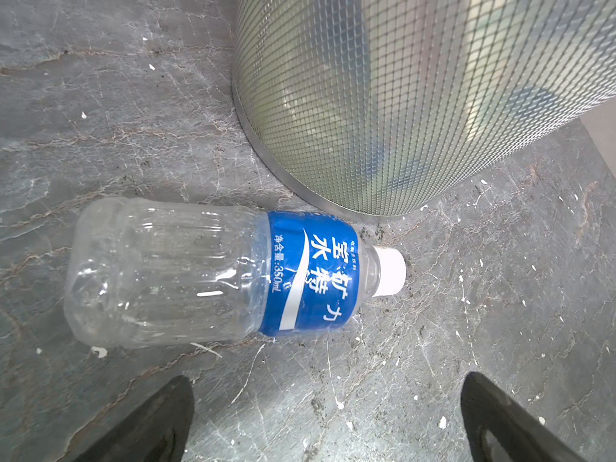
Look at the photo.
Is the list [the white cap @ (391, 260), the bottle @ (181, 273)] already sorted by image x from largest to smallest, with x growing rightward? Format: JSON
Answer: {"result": "yes"}
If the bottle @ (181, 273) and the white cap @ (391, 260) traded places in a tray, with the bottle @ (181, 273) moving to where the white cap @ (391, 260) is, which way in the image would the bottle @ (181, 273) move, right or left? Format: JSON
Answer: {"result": "right"}
